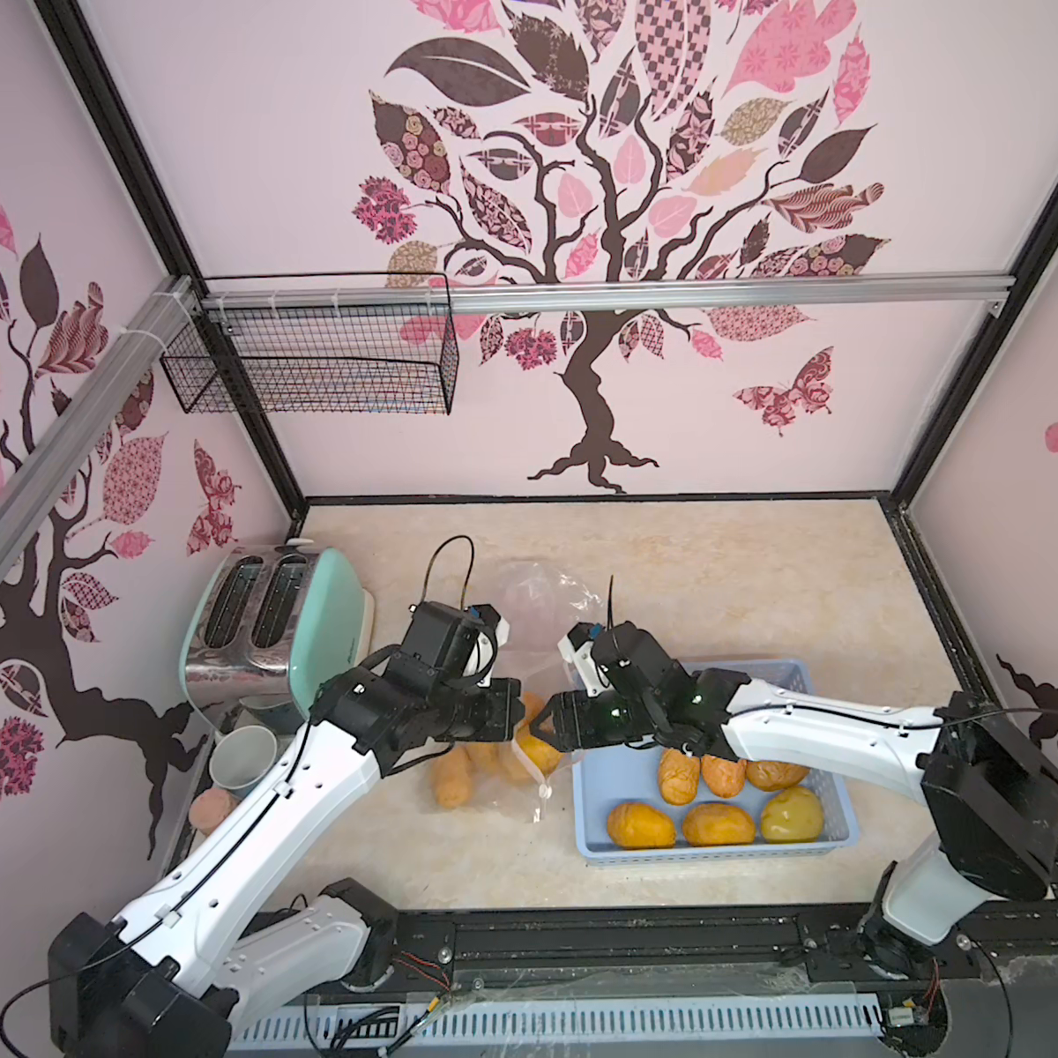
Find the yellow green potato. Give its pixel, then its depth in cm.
(794, 810), 82.2 cm
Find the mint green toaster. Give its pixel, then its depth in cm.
(267, 618), 85.0 cm
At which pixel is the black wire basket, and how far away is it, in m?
(384, 359), 0.802 m
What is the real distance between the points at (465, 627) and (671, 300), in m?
0.620
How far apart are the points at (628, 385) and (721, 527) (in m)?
0.320
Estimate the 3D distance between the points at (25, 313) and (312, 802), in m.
0.600
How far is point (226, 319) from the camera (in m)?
0.925
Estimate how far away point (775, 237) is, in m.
0.910
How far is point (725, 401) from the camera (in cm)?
114.0
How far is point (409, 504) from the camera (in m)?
1.231
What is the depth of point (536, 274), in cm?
94.3
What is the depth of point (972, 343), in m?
1.027
